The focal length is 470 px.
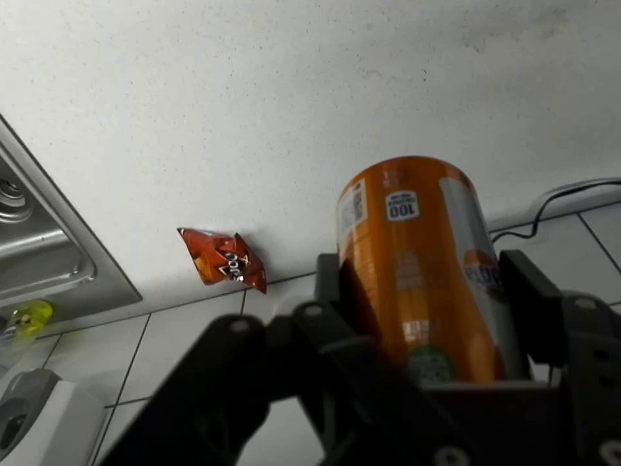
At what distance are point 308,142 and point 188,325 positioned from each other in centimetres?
41.7

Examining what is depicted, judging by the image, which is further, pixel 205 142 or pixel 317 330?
pixel 205 142

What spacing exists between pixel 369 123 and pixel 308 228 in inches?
8.47

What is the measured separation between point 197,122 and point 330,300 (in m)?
0.614

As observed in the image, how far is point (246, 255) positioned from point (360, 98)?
31.0cm

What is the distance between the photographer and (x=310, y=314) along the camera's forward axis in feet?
0.407

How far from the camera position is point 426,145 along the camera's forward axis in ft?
2.344

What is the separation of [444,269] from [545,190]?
720 mm

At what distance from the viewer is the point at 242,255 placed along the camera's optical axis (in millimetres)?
778

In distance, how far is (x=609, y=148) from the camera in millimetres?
711

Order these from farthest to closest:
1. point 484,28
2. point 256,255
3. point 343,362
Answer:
point 256,255, point 484,28, point 343,362

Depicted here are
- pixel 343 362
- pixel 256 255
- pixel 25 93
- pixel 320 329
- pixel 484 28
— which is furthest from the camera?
pixel 256 255

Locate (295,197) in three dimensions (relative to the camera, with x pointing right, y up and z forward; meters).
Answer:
(-0.025, 0.059, 0.775)

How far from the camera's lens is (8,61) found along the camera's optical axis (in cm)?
64.6

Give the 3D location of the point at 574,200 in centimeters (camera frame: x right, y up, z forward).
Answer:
(44.2, 5.5, 77.1)

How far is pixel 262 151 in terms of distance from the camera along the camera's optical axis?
2.375 feet

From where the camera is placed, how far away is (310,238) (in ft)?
2.720

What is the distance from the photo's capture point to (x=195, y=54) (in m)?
0.635

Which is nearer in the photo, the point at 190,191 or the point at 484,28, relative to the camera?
the point at 484,28

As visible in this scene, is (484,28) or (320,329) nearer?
(320,329)

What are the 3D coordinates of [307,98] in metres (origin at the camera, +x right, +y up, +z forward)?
(-0.004, 0.191, 0.671)

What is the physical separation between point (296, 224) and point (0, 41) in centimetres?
47.9

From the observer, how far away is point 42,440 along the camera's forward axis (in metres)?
0.662
